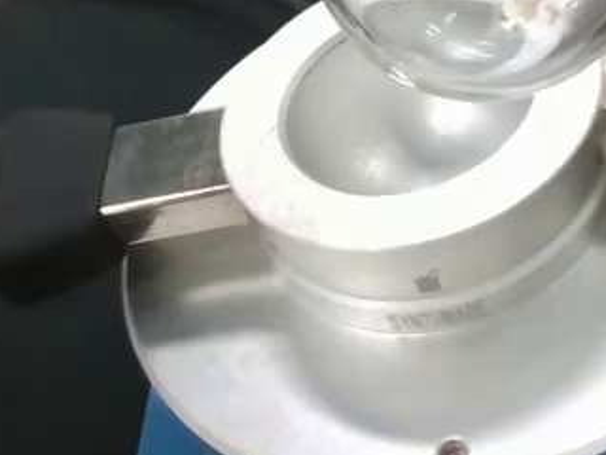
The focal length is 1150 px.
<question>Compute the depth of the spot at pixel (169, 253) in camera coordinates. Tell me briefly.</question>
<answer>Estimated at 26.5 centimetres.</answer>
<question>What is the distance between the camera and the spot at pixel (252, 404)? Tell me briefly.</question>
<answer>Approximately 23.3 centimetres.</answer>
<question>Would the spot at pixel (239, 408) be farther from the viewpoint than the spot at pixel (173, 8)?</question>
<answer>no</answer>
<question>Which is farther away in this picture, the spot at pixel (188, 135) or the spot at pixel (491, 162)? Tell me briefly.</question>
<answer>The spot at pixel (188, 135) is farther.</answer>
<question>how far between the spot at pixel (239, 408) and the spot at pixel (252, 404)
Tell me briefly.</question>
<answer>It's about 0.3 centimetres.</answer>
